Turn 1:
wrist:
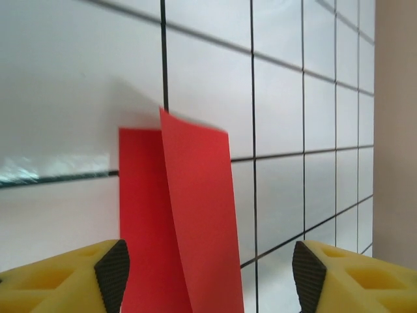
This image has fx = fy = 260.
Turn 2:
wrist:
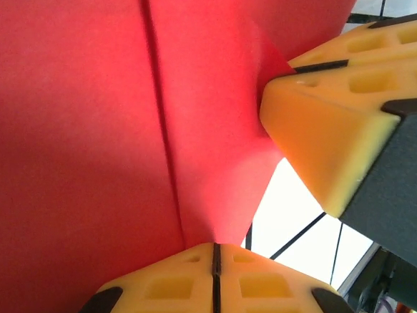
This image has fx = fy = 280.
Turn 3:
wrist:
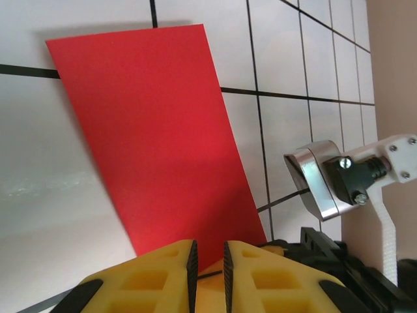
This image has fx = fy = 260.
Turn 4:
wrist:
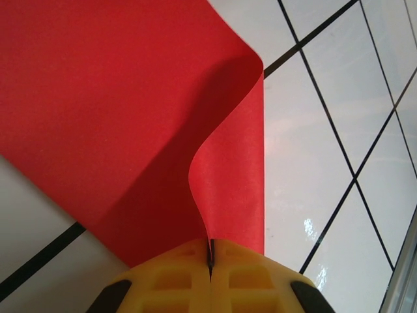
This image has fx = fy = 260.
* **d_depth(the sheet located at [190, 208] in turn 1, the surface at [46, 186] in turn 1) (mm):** 65
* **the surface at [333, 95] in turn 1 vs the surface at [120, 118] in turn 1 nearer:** surface at [120, 118] in turn 1
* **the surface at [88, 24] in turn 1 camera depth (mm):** 144
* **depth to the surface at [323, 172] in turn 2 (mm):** 71
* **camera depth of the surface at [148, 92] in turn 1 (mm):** 171
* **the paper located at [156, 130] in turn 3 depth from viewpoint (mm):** 151
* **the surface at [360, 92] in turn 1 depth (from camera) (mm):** 456
